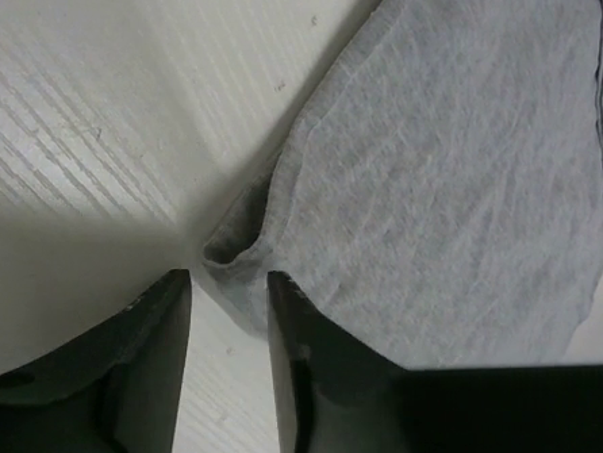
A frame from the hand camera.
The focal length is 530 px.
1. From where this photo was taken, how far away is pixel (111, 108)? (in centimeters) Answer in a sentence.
The camera is separated from pixel (111, 108) by 12 centimeters.
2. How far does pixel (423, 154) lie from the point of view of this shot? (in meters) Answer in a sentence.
The z-distance from the camera to pixel (423, 154) is 0.24 meters.
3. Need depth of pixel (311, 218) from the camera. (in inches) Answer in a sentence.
From the lens, pixel (311, 218) is about 7 inches away.
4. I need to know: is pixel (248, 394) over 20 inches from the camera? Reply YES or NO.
NO
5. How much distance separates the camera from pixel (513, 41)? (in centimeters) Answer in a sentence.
Along the camera's viewing axis, pixel (513, 41) is 28 centimeters out.
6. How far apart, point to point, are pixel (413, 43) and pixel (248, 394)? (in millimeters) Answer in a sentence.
From pixel (413, 43) to pixel (248, 394) it is 148 millimeters.
